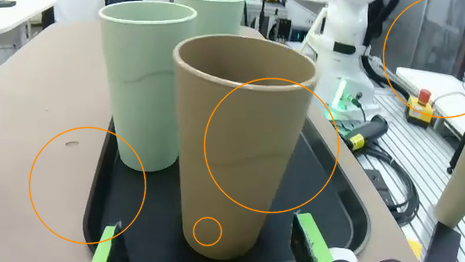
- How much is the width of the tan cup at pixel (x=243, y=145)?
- Approx. 7.2 cm
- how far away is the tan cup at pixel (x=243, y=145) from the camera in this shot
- Approx. 16.7 cm
